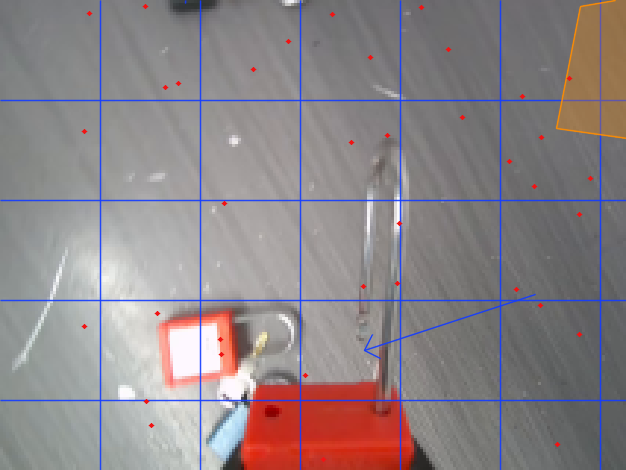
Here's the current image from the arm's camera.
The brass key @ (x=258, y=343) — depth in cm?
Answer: About 23.4 cm
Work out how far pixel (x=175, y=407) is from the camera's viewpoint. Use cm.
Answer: About 22.8 cm
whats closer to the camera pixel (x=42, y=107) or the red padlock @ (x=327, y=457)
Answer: The red padlock @ (x=327, y=457)
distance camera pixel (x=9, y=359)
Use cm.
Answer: About 22.5 cm
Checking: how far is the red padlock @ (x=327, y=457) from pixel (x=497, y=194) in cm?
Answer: About 24.2 cm
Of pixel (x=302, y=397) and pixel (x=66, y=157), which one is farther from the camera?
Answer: Pixel (x=66, y=157)
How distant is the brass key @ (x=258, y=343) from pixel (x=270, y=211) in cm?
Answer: About 8.8 cm
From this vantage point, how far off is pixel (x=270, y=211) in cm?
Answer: About 24.1 cm
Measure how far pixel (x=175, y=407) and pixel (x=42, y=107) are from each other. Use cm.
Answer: About 20.9 cm
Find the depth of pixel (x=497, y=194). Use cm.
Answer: About 25.4 cm
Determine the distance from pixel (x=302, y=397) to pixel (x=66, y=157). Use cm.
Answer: About 23.9 cm
